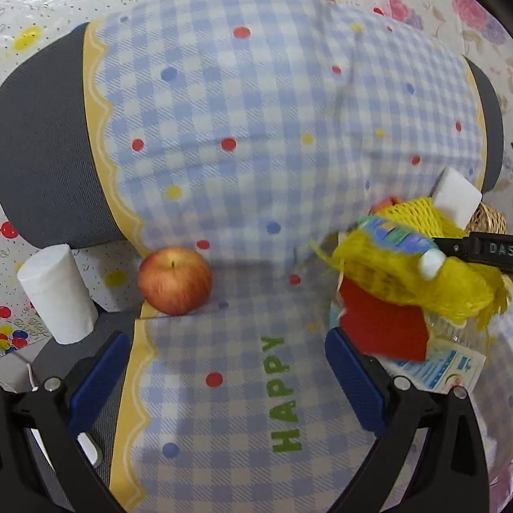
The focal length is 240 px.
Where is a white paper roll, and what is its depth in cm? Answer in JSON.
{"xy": [51, 280], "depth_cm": 20.7}
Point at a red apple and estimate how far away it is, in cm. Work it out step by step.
Pixel: (173, 276)
Edges: (143, 296), (208, 264)
Apparent span = sqrt((208 - 143)^2 + (296 - 264)^2) = 72 px
Physical span ≈ 7.9 cm
Distance = focal length * physical span / apparent span = 240 * 7.9 / 72 = 26.3 cm
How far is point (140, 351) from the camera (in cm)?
23.8
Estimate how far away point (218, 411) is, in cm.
18.1
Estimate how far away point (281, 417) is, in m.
0.165
